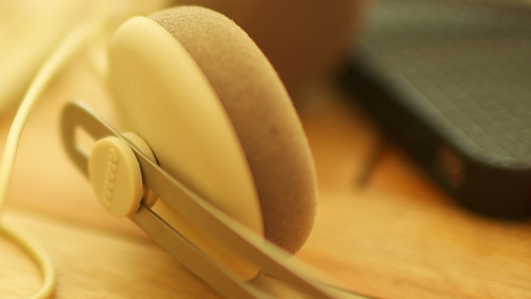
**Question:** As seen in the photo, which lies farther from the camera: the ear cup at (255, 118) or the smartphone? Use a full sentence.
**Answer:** Of the two, the ear cup at (255, 118) and the smartphone, the farther is the smartphone.

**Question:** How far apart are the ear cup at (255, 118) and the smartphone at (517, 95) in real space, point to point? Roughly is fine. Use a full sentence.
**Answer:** distance from the ear cup at (255, 118) to the smartphone at (517, 95) is roughly 4in

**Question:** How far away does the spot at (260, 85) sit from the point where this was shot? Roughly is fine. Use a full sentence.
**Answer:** The camera's distance to the spot at (260, 85) comes out to 10in.

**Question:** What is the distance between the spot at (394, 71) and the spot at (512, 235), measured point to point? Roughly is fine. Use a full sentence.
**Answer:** The estimated distance from the spot at (512, 235) to the spot at (394, 71) is 2in.

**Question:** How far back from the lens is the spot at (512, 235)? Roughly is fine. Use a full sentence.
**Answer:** The z-distance from the camera to the spot at (512, 235) is 11in.

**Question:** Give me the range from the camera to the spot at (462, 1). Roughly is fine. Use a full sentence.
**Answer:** The estimated depth of the spot at (462, 1) from the camera is 14in.

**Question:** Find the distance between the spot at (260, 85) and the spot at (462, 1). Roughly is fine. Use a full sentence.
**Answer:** The spot at (260, 85) and the spot at (462, 1) are 6in apart.

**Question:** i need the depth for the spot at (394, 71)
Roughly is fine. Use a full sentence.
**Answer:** From the lens, the spot at (394, 71) is about 13in away.

